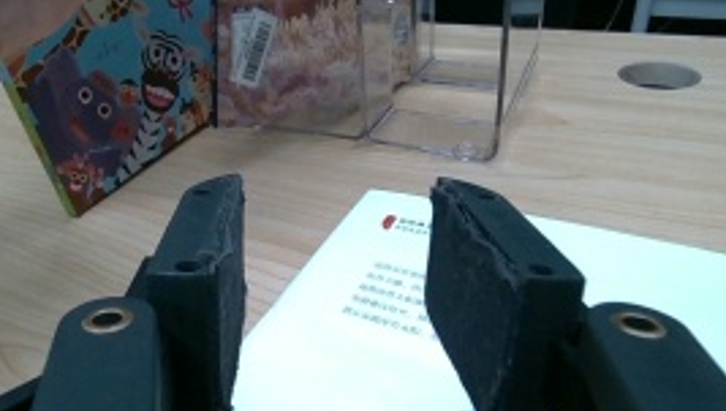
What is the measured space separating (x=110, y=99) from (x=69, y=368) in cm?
31.3

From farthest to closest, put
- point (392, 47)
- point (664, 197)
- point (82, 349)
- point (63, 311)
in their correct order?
point (392, 47)
point (664, 197)
point (63, 311)
point (82, 349)

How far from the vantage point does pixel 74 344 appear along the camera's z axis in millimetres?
63

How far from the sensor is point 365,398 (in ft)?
0.558

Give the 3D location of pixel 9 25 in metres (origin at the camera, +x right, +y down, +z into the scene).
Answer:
(-0.135, -0.069, 0.211)

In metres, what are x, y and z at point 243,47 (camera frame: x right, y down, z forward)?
(-0.069, -0.091, 0.334)

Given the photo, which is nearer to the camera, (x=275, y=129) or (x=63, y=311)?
(x=63, y=311)

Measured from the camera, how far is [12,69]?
0.281m

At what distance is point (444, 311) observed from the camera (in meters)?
0.102

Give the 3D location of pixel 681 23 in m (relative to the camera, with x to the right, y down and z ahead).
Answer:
(0.918, -0.532, 1.843)

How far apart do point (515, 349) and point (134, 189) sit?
0.317m

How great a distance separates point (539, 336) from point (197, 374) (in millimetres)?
44

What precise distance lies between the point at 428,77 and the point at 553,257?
1.284 feet

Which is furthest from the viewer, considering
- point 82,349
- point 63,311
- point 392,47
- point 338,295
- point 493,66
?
point 493,66

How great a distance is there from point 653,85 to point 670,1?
1485mm

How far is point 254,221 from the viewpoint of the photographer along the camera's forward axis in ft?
1.031

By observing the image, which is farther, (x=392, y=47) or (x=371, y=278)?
(x=392, y=47)

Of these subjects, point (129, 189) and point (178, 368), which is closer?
point (178, 368)

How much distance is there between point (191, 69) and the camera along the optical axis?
39.2cm

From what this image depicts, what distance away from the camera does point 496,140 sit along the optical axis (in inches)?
13.49

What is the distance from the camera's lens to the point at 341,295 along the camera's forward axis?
207mm

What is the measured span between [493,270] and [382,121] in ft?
1.019

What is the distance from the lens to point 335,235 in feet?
0.779
